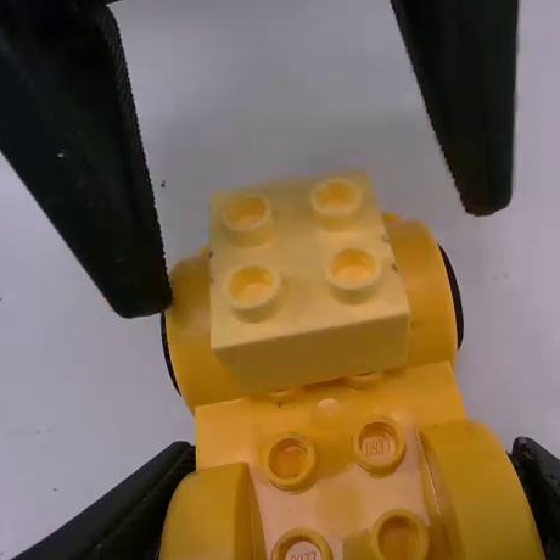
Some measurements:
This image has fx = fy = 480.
the pale yellow four-stud brick range from camera (mm):
80
the pale yellow four-stud brick width (mm):
32
